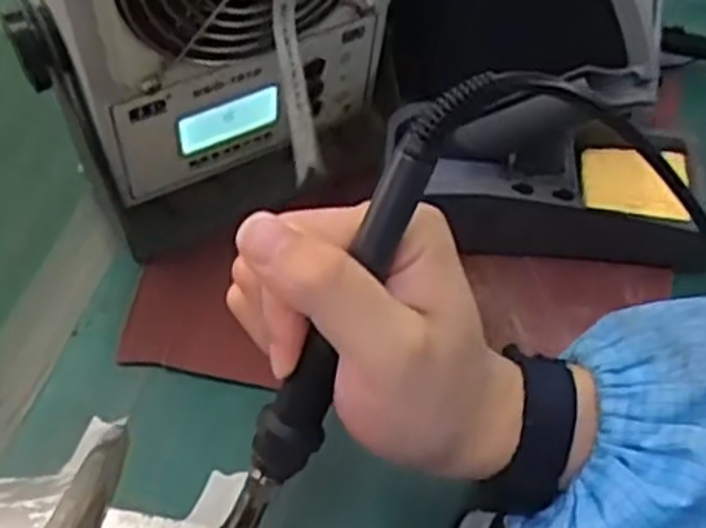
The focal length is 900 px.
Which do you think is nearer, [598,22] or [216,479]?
[216,479]

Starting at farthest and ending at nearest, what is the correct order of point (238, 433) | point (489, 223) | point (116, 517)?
1. point (489, 223)
2. point (238, 433)
3. point (116, 517)

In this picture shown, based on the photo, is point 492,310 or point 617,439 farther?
point 492,310

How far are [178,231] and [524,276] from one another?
0.179 metres

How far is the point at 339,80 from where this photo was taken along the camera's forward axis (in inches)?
19.11

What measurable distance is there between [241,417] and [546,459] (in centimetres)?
14.9

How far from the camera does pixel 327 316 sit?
0.852 feet

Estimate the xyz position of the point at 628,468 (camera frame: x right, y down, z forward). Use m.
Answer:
(0.093, 0.069, 0.294)

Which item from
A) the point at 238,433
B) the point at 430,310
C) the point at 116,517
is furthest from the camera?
the point at 238,433

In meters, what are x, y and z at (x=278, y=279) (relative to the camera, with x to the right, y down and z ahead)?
(-0.021, 0.005, 0.263)

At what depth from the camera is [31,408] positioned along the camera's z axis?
1.388 feet

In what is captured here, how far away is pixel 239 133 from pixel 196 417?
0.153 m

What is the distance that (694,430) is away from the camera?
28.9 cm

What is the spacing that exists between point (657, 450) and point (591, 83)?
0.619ft

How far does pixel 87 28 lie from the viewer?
0.373 meters

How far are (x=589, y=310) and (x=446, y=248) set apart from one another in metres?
0.177

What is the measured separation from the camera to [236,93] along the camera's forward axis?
0.446m

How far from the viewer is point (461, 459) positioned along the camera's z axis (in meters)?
0.297

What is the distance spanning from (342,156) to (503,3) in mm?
141

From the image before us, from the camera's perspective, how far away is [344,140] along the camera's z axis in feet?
1.650

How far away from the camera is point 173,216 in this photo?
0.475m

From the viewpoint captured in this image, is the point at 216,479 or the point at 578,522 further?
the point at 216,479

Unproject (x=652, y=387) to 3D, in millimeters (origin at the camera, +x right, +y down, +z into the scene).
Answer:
(103, 42, 302)
